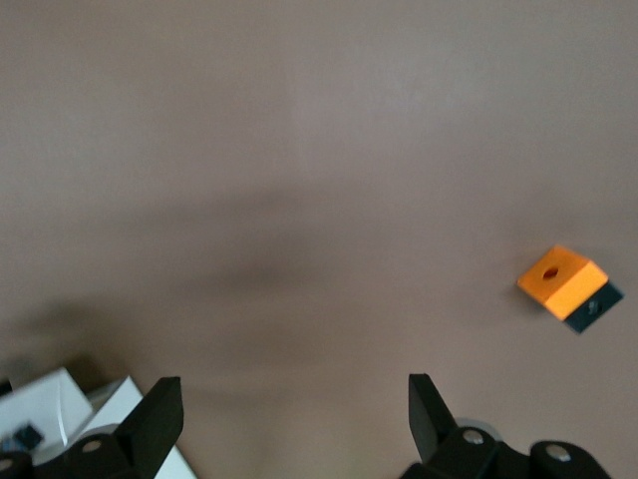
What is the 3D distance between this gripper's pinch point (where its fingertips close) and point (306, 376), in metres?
0.439

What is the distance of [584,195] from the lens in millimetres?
498

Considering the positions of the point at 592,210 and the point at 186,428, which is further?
the point at 186,428

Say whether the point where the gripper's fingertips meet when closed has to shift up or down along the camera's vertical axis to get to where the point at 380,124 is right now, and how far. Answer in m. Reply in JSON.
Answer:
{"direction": "up", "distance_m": 0.206}

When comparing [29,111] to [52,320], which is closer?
[29,111]

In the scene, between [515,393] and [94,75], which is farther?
[515,393]

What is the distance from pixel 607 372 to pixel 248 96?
63.9 centimetres

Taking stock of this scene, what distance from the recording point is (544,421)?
1.926ft

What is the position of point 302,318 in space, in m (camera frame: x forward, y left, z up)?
(0.554, 0.027, -0.111)

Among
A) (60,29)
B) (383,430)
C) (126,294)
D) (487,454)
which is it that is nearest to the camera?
(487,454)

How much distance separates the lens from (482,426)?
1.945 feet

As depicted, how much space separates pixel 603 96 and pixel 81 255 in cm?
71.5

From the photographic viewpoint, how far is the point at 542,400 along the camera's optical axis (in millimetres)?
578

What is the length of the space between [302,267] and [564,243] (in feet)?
1.169

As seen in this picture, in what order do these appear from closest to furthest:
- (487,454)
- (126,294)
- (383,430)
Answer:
(487,454)
(126,294)
(383,430)

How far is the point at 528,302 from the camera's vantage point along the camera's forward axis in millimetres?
539

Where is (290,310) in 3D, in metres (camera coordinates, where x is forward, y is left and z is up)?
(0.551, 0.044, -0.099)

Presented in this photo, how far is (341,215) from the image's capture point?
0.514 meters

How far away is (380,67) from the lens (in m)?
0.467

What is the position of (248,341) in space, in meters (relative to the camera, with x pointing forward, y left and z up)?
(0.565, 0.107, -0.147)

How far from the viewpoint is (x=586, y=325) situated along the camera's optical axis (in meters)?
0.468

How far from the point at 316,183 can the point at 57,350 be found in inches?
18.36

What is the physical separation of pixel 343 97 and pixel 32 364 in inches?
23.80

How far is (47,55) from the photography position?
474mm

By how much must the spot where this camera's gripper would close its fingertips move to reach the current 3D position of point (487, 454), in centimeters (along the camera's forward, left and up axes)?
(-6.7, -5.3, 0.6)

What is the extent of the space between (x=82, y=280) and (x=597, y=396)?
77.7cm

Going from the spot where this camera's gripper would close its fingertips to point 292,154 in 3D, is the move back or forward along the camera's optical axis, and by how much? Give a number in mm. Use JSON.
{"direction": "forward", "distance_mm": 332}
